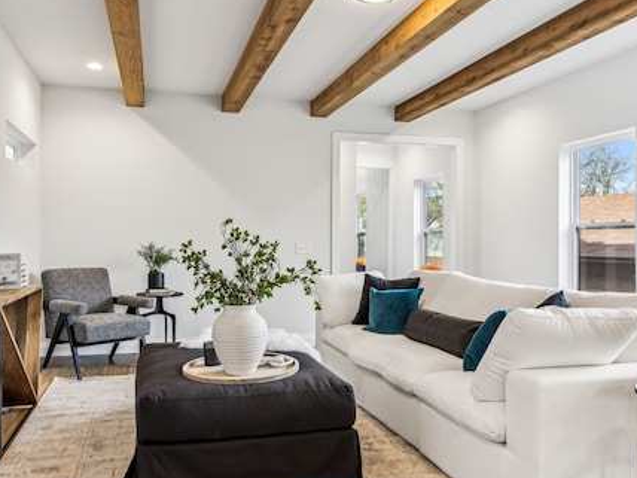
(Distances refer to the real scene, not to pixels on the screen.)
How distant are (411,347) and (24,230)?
3376 millimetres

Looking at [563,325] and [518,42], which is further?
[518,42]

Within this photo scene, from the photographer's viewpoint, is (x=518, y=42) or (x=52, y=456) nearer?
(x=52, y=456)

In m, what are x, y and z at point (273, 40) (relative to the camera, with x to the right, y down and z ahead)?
(-0.30, -1.31, 3.79)

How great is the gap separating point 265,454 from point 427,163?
5920 mm

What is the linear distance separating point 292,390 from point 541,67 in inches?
152

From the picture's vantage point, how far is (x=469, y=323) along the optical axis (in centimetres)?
327

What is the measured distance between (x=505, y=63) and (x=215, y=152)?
2.88m

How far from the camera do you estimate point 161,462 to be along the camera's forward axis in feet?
7.71

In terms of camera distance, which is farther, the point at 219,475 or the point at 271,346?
the point at 271,346

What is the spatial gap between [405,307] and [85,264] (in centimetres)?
323

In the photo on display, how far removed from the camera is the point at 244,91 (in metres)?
5.03

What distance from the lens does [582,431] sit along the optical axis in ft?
7.05

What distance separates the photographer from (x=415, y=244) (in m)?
8.17

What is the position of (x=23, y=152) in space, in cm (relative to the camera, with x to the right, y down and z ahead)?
(-262, -77, 499)

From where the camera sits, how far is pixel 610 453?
220 cm

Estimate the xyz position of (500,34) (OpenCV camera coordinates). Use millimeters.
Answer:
(1310, -1469, 4196)

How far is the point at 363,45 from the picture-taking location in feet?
14.5

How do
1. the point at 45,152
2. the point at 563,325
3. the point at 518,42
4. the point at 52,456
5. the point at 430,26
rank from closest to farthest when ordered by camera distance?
the point at 563,325 → the point at 52,456 → the point at 430,26 → the point at 518,42 → the point at 45,152

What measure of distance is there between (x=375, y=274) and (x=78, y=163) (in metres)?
3.09

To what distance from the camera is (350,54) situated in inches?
182

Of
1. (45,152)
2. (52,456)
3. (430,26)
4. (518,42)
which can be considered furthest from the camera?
(45,152)

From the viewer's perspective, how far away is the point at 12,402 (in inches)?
145
